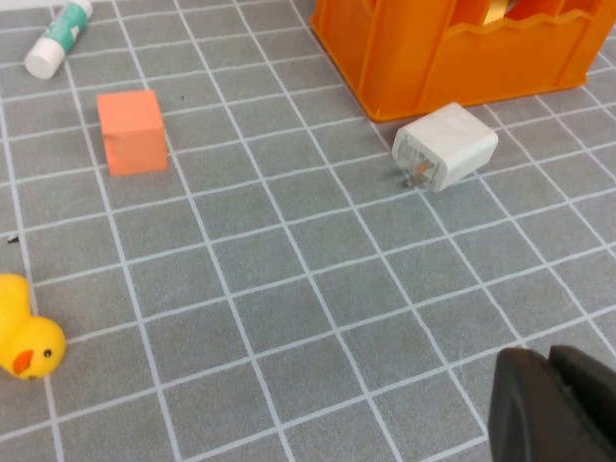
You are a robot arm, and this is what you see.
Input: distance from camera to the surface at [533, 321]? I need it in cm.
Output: Somewhere near 35.5 cm.
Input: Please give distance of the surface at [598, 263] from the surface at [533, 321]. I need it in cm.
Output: Just about 7.2 cm.
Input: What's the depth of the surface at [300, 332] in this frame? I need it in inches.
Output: Somewhere near 13.1 in.
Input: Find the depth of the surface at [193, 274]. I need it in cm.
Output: Somewhere near 34.8 cm.
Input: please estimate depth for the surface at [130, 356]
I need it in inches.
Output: Depth: 12.2 in.
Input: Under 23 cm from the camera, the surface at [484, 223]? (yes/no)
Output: No
